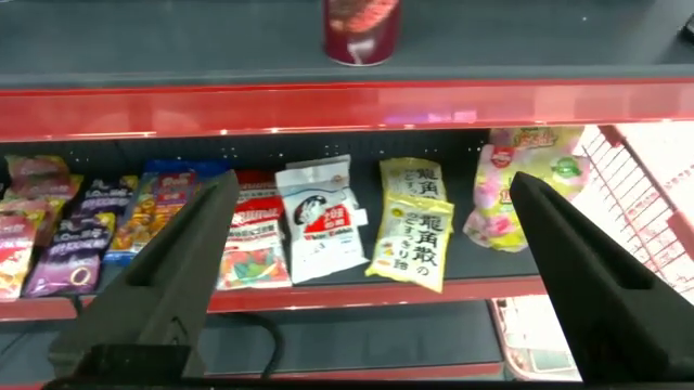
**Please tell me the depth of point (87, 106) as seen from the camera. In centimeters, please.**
Maybe 28.1cm.

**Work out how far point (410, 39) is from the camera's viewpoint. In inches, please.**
12.9in or so.

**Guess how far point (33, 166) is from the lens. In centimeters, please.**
It's about 74.6cm away.

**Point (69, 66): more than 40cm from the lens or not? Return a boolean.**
False

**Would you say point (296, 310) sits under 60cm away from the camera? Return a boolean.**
False

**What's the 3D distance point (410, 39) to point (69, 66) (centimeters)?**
Estimated: 29.1cm.

